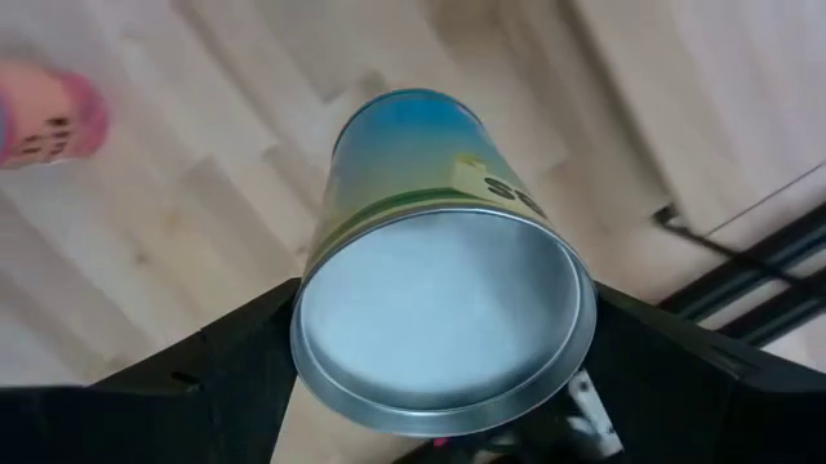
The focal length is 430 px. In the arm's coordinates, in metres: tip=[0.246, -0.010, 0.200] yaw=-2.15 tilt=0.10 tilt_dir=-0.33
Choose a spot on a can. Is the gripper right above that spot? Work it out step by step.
Can: at (445, 316)
Going straight down, the gripper lands at: (450, 304)
Offset right in the image ≈ -0.001 m
Offset up in the image ≈ 0.002 m
Image right, in the arm's axes = (cos(yaw), sin(yaw)) = (cos(-2.15), sin(-2.15)) = (-0.547, -0.837)
Image up, in the arm's axes = (-sin(yaw), cos(yaw)) = (0.837, -0.547)
Move = offset right · image right + offset up · image up = -0.001 · (-0.547, -0.837) + 0.002 · (0.837, -0.547) = (0.002, 0.000) m
Target = tip + move = (0.246, -0.010) + (0.002, 0.000) = (0.248, -0.010) m
Distance to move = √(0.002² + 0.000²) = 0.002 m
Lined up (within 0.02 m)? 0.002 < 0.02, so yes
